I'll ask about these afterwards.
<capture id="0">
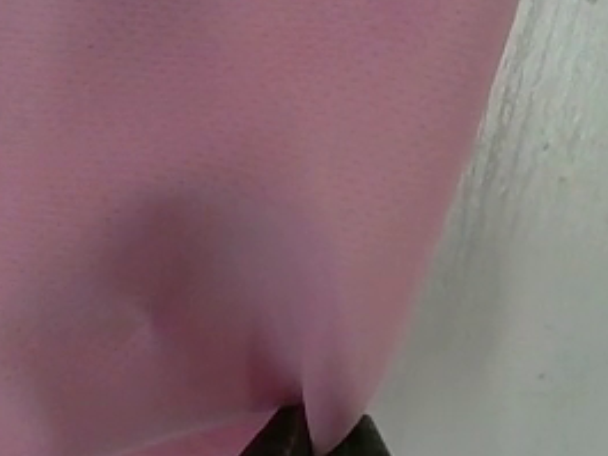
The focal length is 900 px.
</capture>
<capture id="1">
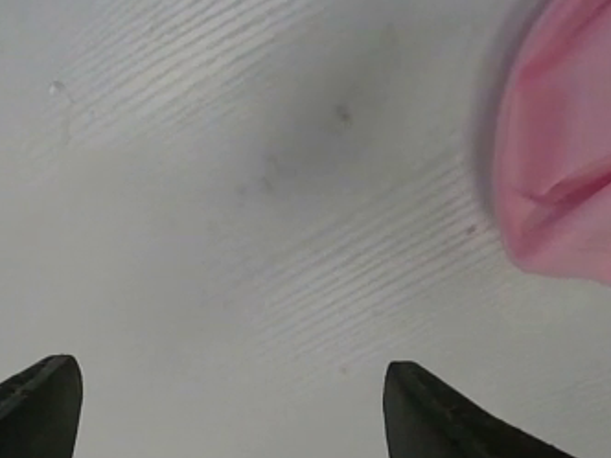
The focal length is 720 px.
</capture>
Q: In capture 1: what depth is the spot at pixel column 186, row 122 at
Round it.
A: about 26 cm
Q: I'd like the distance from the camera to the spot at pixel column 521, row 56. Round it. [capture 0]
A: about 14 cm
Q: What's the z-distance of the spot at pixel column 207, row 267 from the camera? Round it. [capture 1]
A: about 28 cm
